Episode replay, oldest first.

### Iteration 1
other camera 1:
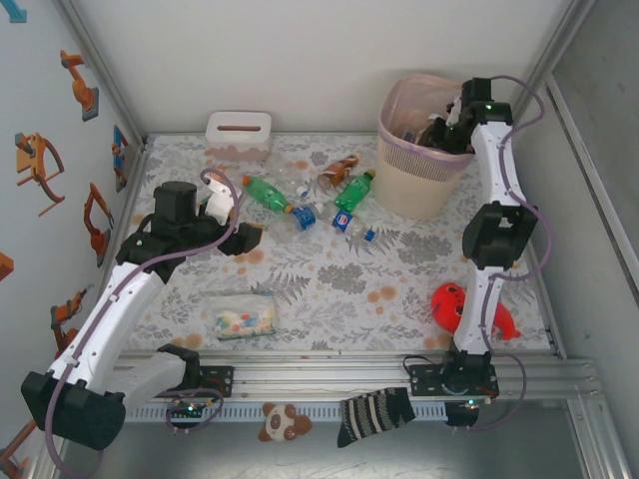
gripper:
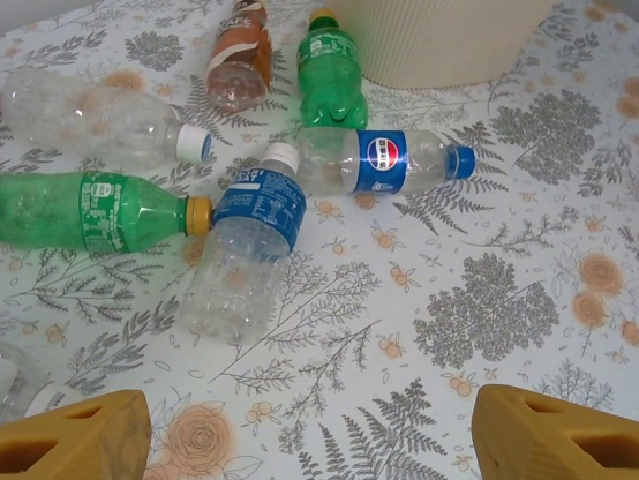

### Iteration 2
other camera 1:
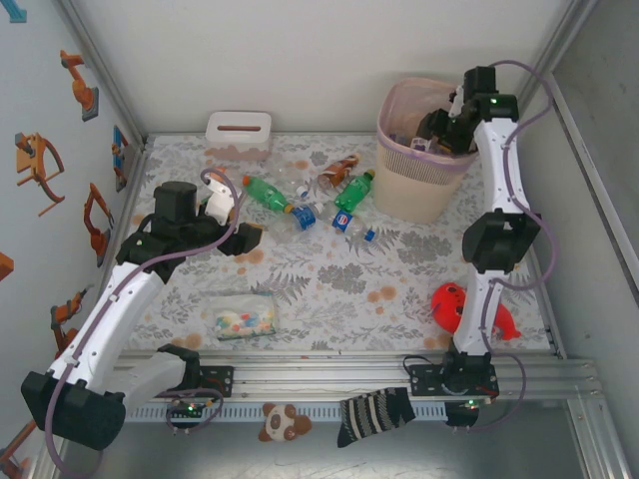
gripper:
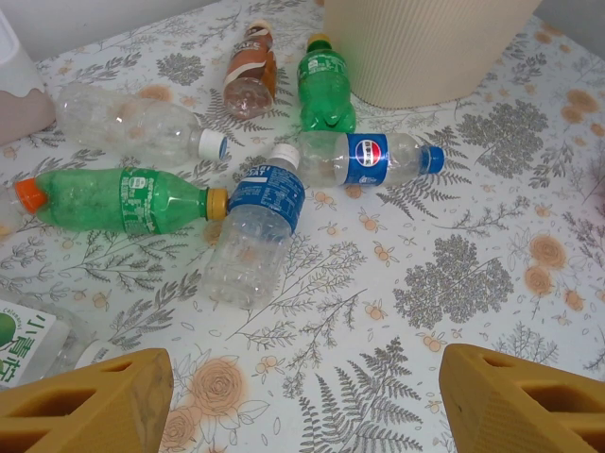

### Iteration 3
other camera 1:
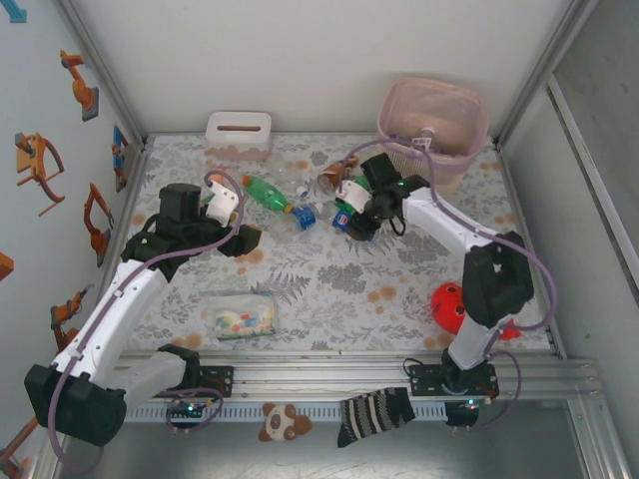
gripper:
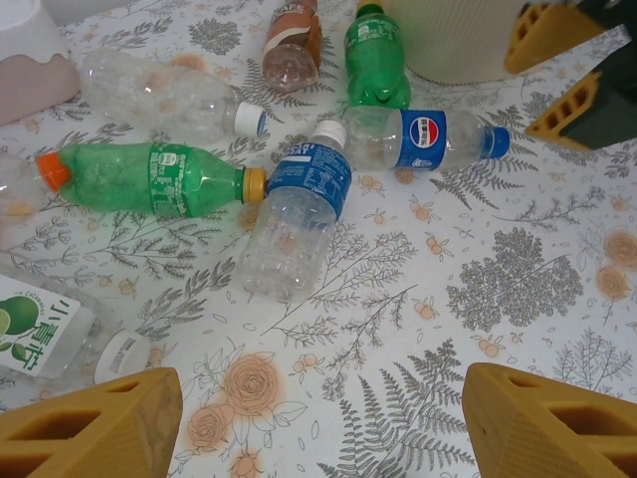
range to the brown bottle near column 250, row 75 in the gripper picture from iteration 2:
39.2 centimeters.
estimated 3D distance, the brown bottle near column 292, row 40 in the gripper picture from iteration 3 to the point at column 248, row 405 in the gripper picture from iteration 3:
32.1 centimeters.
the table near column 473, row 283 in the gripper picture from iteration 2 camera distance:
37.4 centimeters.
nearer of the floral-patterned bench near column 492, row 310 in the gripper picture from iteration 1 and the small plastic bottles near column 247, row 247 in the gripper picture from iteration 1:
The small plastic bottles.
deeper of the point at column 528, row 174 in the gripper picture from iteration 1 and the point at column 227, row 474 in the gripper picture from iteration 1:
The point at column 528, row 174 in the gripper picture from iteration 1.
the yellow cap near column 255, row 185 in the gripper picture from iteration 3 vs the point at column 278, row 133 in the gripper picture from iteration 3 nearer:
The yellow cap near column 255, row 185 in the gripper picture from iteration 3.
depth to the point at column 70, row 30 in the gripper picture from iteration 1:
46.7 centimeters.
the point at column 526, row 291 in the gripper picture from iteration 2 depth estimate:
37.7 centimeters.
